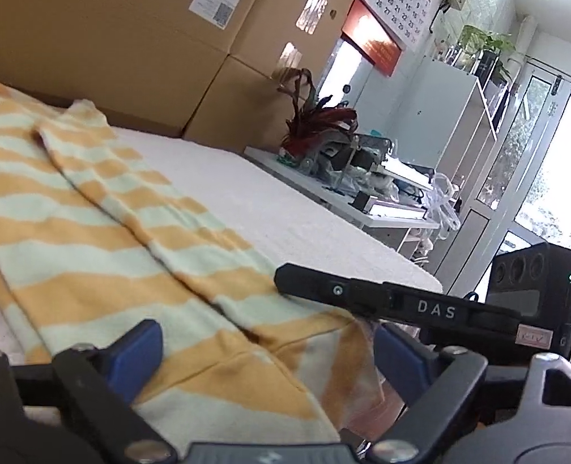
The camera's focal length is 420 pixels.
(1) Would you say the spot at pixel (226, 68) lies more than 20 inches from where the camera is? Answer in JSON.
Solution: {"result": true}
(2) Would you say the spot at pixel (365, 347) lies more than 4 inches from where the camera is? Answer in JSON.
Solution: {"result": true}
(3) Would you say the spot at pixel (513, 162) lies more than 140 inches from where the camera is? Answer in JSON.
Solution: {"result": false}
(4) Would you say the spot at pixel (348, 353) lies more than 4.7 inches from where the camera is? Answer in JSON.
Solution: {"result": true}
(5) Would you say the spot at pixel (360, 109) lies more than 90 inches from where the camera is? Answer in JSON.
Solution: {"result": false}
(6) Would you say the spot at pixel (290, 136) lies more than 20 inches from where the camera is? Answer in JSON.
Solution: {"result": true}
